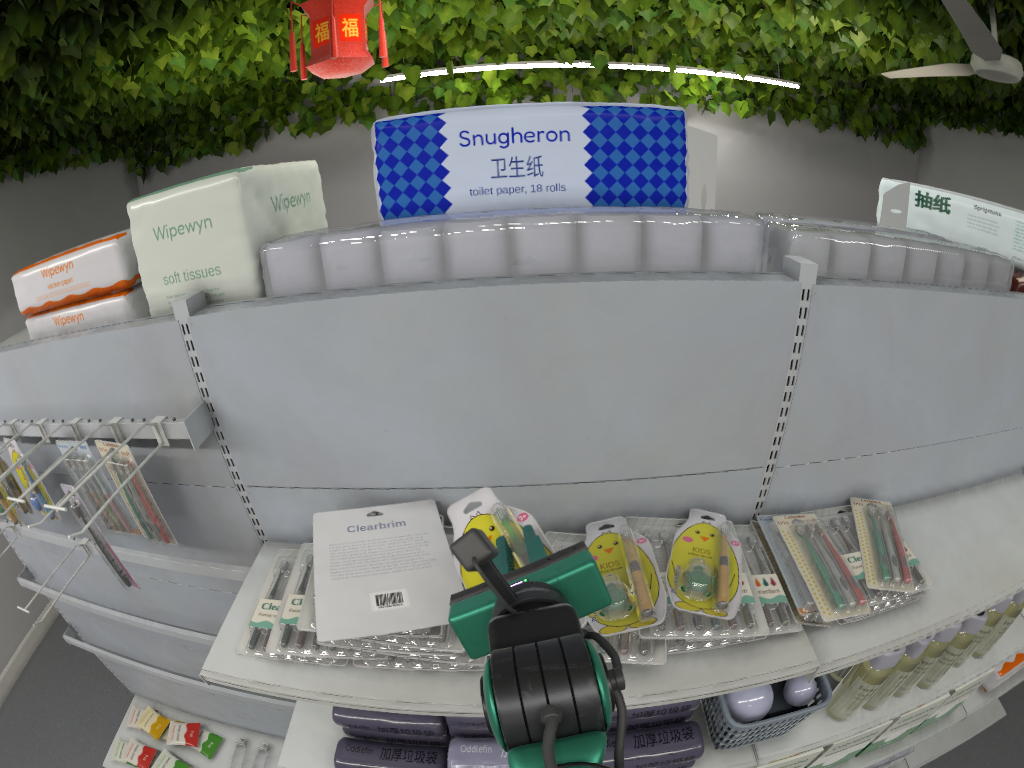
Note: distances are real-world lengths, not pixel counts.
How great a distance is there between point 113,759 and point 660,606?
7.026 feet

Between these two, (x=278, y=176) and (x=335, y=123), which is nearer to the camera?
(x=278, y=176)

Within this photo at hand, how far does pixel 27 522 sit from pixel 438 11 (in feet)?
7.493

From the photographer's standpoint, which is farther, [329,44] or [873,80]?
[873,80]

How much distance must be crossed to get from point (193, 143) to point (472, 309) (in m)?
3.138

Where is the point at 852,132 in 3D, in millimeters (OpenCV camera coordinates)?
(2335, -1724, 2454)

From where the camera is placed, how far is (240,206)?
1.961 ft

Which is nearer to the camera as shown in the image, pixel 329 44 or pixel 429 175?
pixel 429 175

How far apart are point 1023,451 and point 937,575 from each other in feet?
1.831

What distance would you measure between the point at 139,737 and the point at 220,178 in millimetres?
2076

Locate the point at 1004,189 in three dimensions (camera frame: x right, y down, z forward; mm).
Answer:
(3048, -1204, 1722)

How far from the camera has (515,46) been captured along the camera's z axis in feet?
7.512

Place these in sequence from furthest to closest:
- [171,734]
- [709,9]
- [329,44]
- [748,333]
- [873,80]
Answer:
[873,80], [709,9], [171,734], [329,44], [748,333]

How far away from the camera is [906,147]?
2394 millimetres

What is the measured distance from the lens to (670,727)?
644 millimetres

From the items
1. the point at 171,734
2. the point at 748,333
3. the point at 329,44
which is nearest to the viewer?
the point at 748,333

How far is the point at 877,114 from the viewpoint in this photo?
2.270m

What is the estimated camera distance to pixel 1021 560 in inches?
21.36

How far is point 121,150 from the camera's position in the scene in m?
2.302

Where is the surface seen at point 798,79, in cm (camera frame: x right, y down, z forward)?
(164.0, -174.3, 206.8)

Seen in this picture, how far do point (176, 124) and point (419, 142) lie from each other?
10.116ft

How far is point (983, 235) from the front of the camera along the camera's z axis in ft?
2.297

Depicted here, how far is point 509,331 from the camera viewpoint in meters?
0.617
